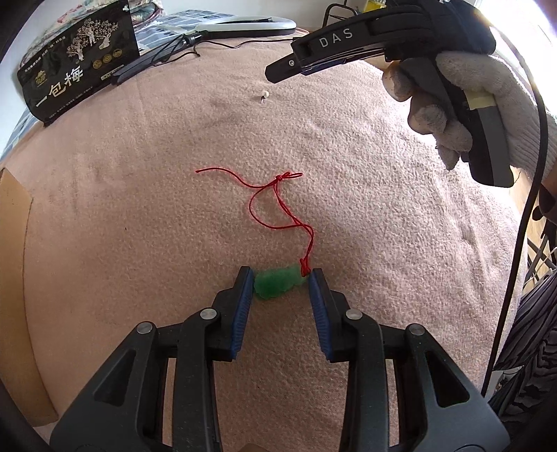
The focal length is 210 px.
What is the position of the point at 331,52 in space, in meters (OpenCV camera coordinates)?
(0.030, -0.095, 0.092)

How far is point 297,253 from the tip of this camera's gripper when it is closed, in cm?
1.8

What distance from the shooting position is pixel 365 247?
13.7cm

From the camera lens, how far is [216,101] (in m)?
0.20

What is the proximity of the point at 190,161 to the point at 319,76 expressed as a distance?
21.6 centimetres

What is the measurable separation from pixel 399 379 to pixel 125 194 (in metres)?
0.20

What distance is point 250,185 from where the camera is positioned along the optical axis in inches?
5.90

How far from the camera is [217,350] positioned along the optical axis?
0.207ft

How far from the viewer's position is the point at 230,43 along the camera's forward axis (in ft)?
0.98

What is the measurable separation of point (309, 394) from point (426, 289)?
0.11 m

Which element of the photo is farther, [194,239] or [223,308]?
[194,239]

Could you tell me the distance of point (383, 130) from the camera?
202 mm

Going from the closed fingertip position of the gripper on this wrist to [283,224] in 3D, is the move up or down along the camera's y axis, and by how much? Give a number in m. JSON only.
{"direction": "up", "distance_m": 0.031}

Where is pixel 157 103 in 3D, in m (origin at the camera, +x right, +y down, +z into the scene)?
(-0.142, -0.135, 0.193)

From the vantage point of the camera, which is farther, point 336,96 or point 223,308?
point 336,96

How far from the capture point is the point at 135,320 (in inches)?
3.89

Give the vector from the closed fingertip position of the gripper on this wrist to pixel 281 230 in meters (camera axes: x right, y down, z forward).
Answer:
(0.002, -0.028, 0.006)

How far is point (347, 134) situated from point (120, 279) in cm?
22.3

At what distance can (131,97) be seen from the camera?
0.661 feet

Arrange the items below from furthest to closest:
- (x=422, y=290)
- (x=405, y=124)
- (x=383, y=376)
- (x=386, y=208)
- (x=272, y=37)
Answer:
(x=272, y=37) → (x=405, y=124) → (x=386, y=208) → (x=422, y=290) → (x=383, y=376)

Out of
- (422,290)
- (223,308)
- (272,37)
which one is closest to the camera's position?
(223,308)

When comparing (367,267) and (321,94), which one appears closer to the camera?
(367,267)

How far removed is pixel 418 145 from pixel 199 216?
241mm

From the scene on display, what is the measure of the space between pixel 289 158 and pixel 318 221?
0.06m

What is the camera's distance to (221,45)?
28.9cm

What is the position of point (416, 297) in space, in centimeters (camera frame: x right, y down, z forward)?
(9.8, 5.6, 12.4)

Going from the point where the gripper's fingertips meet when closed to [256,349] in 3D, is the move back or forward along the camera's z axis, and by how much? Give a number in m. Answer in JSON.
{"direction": "back", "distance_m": 0.028}
